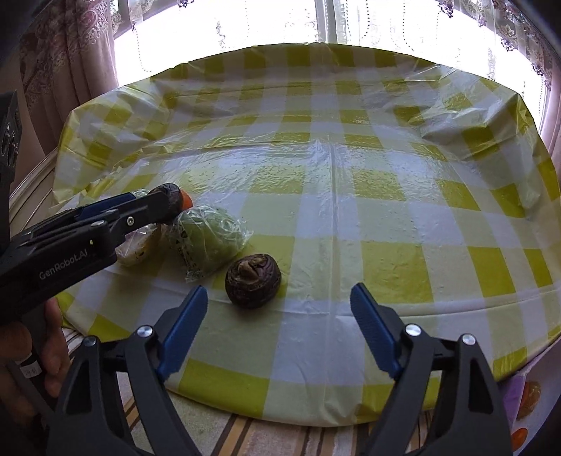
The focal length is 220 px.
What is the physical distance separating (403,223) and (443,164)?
172mm

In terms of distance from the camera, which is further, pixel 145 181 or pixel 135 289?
pixel 145 181

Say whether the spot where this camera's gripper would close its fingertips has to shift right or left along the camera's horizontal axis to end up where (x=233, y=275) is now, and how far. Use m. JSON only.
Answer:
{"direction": "left", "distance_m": 0.032}

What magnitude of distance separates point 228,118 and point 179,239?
0.382m

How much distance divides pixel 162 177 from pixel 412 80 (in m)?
0.549

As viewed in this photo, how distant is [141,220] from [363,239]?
0.555 feet

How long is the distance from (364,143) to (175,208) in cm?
27.0

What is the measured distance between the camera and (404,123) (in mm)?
325

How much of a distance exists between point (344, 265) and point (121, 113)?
56.6cm

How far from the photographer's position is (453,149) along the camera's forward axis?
0.253 m

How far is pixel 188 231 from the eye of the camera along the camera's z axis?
0.487 ft

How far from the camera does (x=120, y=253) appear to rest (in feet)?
0.480

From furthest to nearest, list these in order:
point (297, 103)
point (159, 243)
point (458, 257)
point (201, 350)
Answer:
point (297, 103), point (159, 243), point (458, 257), point (201, 350)

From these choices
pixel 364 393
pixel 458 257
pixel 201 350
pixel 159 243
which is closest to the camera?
pixel 364 393

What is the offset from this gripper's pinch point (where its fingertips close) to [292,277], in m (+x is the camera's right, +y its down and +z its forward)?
(0.008, -0.003, 0.024)

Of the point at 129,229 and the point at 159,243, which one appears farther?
the point at 159,243

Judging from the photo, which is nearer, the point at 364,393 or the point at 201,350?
the point at 364,393

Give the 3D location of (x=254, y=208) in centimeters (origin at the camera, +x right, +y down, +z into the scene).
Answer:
(-2.5, -2.2, 20.9)

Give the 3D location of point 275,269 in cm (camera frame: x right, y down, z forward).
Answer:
(-0.3, 2.5, 14.0)

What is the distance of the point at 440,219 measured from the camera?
17.4 centimetres

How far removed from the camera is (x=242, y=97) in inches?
17.19

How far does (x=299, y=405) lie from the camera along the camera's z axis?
0.308 feet

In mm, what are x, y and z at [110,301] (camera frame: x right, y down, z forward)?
(-159, 66, 149)

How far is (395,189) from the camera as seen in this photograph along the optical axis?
0.687ft

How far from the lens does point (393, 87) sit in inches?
13.91

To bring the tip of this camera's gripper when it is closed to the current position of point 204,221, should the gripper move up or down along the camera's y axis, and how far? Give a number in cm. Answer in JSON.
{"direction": "up", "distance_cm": 4.4}

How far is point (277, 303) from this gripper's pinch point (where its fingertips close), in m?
0.018
